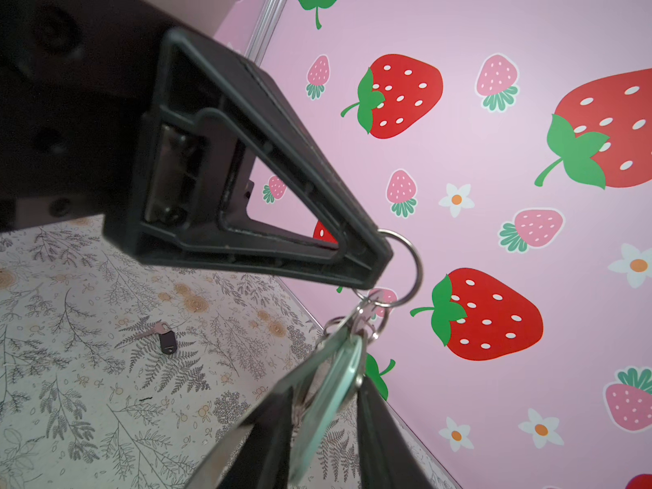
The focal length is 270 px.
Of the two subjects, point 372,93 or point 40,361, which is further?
point 372,93

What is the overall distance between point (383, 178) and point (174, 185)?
0.579m

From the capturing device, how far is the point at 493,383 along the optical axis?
533 millimetres

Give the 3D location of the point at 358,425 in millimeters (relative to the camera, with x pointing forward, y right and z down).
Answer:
(90, 10, 55)

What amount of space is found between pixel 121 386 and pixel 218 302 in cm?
21.9

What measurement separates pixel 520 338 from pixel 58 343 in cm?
72.5

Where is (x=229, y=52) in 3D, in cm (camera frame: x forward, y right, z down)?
(8.1, -2.9, -5.4)

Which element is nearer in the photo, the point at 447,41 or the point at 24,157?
the point at 24,157

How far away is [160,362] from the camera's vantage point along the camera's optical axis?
0.412 meters

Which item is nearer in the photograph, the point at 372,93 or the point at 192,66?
the point at 192,66

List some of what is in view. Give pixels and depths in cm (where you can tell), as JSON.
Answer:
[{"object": "keyring", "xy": [335, 382]}, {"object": "table", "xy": [22, 339], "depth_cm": 34.3}]

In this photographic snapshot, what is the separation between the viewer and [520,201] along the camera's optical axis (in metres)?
0.495

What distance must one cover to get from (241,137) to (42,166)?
0.162 ft

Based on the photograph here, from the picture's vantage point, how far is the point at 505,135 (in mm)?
500

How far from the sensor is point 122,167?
83 mm

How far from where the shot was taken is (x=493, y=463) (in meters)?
0.539

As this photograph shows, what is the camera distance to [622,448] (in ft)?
1.469

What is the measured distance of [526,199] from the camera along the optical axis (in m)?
0.490
